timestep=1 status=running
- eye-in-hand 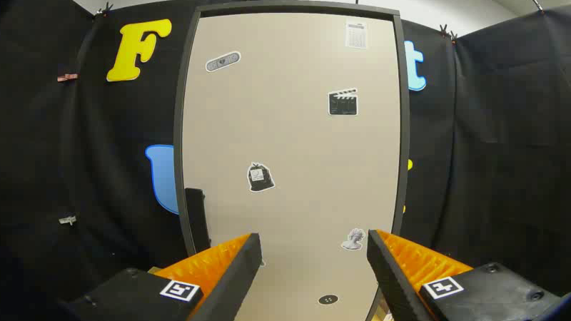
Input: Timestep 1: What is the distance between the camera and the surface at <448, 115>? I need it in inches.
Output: 35.9 inches
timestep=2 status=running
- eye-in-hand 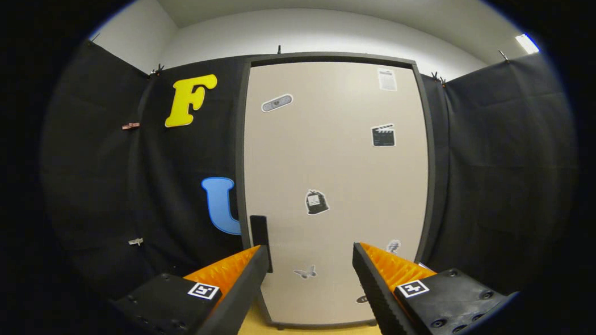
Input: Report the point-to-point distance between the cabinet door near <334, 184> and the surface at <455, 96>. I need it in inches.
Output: 44.0 inches
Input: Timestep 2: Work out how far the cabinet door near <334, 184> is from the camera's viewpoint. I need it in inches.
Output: 12.1 inches
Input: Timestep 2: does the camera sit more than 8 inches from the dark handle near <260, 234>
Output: yes
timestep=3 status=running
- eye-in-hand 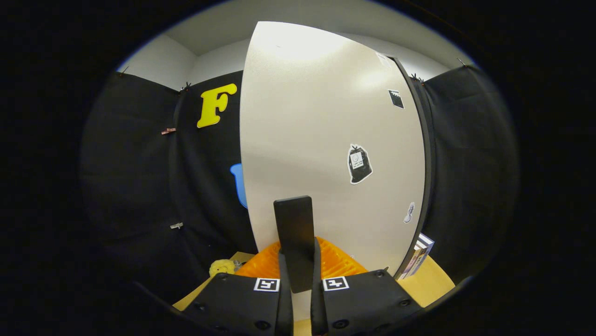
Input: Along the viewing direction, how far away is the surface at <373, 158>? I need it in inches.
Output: 8.1 inches
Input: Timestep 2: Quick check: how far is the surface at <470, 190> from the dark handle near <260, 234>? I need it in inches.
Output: 41.5 inches
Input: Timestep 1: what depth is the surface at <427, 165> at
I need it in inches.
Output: 37.1 inches
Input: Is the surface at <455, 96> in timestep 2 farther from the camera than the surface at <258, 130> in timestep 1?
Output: yes
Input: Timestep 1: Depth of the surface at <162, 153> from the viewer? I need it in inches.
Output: 29.1 inches
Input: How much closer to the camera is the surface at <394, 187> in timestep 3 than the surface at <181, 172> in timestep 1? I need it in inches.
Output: 5.3 inches
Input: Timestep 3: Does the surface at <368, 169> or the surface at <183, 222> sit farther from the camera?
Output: the surface at <183, 222>
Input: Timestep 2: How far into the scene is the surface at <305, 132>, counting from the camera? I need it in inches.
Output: 12.4 inches
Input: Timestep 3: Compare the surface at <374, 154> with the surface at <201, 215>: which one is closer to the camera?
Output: the surface at <374, 154>
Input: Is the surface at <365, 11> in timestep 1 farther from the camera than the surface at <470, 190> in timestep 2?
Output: no
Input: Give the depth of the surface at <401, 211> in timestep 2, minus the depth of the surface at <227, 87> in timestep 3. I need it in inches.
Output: -16.5 inches
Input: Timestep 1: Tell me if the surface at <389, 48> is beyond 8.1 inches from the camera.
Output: yes
